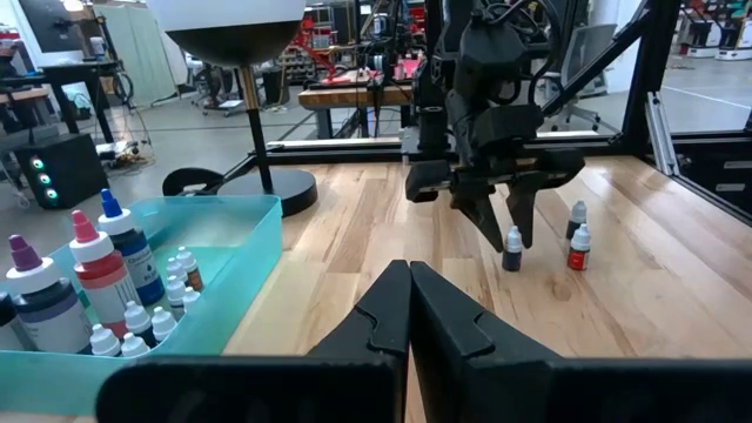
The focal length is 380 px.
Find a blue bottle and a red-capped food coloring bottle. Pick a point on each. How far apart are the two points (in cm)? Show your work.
Blue bottle: at (115, 221), depth ≈ 34.7 cm
Red-capped food coloring bottle: at (100, 269), depth ≈ 31.0 cm
Offset across the image ≈ 4.1 cm
Depth offset = 34.7 - 31.0 = 3.7 cm
Straight-line distance = sqrt(offset across the image^2 + depth offset^2) = sqrt(4.1^2 + 3.7^2) = 5.5 cm
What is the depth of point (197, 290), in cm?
35.2
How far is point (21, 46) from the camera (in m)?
2.81
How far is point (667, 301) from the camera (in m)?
0.34
